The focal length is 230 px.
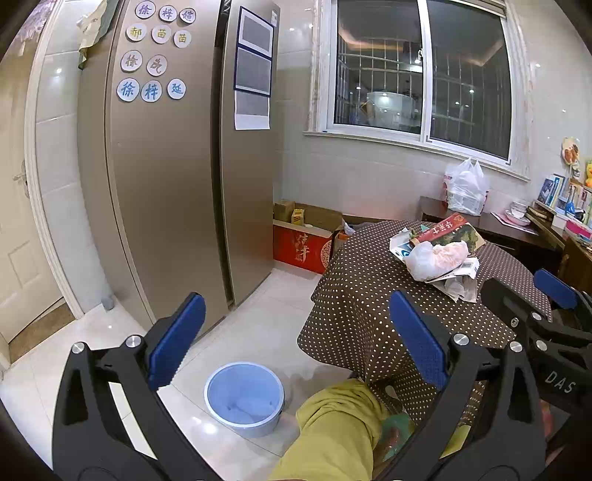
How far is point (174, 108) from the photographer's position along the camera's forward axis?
23.70 inches

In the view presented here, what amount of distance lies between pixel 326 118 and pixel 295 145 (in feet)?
0.98

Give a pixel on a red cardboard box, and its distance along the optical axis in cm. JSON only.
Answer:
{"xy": [302, 247], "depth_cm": 155.8}

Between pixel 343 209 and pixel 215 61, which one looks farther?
pixel 343 209

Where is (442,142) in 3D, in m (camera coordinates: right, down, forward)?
(0.940, -0.564, 1.197)

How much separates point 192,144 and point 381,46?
4.764 ft

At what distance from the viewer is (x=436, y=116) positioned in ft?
3.81

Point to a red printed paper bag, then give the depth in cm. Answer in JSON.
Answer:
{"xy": [449, 229], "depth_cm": 39.1}

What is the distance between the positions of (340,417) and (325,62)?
180.7cm

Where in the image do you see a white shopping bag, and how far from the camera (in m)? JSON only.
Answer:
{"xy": [464, 188], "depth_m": 0.983}

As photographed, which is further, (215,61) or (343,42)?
(343,42)

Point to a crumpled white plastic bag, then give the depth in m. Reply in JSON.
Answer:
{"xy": [434, 259], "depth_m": 0.321}

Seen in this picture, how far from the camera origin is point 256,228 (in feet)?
4.08

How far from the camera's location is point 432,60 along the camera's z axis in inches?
39.49

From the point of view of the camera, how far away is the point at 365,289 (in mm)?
359

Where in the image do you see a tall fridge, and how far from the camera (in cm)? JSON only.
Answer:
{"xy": [166, 185], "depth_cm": 67.1}

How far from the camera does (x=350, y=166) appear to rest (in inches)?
57.10

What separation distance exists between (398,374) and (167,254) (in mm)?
791

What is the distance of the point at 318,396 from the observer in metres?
0.38

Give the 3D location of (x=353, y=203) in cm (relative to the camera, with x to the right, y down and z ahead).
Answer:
(37.8, -17.6, 153.3)

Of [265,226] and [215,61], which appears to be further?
[265,226]

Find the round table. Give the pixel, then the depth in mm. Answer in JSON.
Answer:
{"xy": [363, 295], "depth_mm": 344}

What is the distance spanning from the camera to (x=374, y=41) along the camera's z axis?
1157 millimetres
